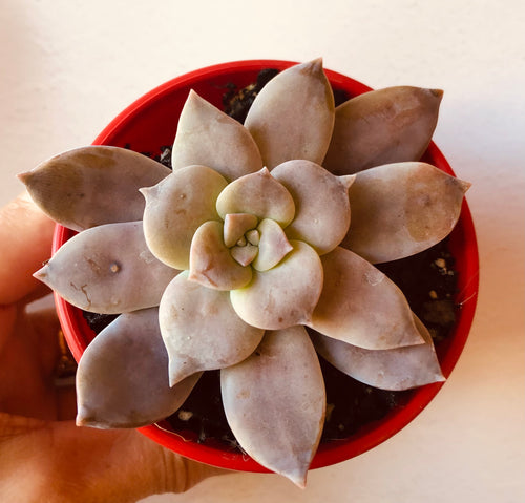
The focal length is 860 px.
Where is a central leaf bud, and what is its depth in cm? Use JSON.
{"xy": [255, 240], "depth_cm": 18.0}
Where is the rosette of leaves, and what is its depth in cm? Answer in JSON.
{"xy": [253, 258], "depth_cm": 17.9}
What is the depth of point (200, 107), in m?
0.19
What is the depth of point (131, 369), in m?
0.19
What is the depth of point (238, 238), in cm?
18.0
